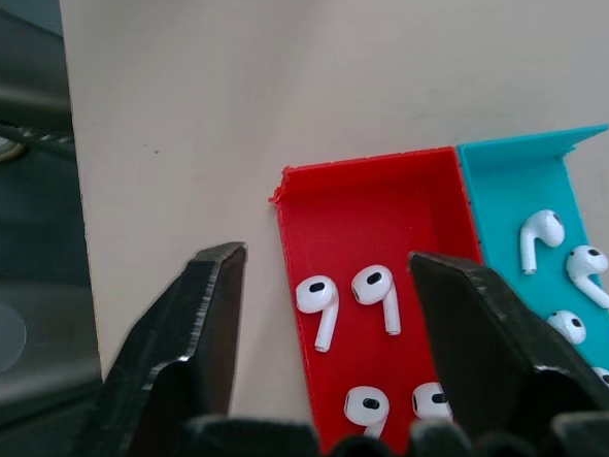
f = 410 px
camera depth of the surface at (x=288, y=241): 16.2 cm.
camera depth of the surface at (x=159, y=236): 15.5 cm.
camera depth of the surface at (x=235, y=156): 16.6 cm.
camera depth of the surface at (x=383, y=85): 18.3 cm.
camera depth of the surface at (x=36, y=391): 27.2 cm.
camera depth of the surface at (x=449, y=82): 18.7 cm.
